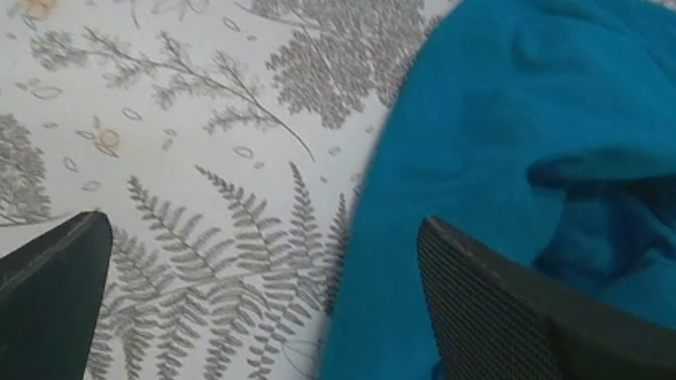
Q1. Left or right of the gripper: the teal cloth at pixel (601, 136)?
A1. Right

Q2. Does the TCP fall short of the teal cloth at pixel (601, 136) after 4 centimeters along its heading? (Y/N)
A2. Y

